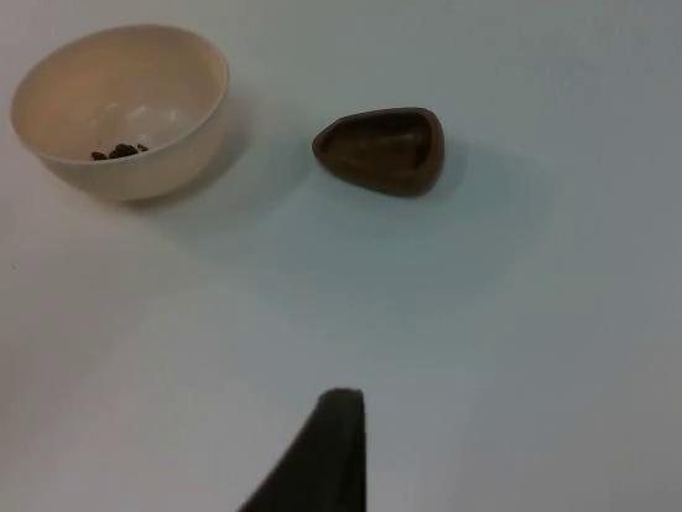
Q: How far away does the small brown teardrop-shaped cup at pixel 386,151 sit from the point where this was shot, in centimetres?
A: 55.2 centimetres.
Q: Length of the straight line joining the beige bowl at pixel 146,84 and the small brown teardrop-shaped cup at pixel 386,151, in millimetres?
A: 193 millimetres.
